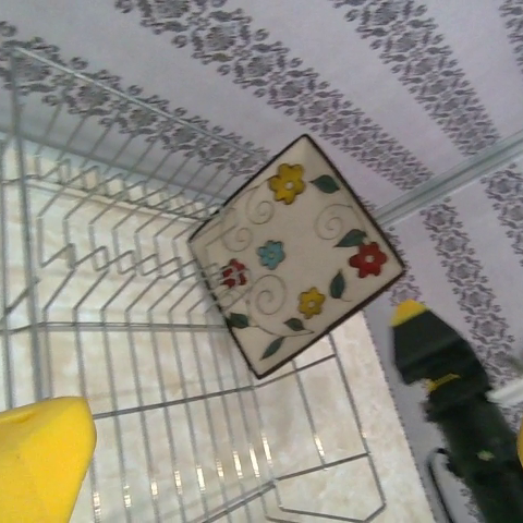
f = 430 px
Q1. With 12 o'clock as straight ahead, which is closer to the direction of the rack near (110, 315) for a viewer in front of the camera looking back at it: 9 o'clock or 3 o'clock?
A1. 3 o'clock

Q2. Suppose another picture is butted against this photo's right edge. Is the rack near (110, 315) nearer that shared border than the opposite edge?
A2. no

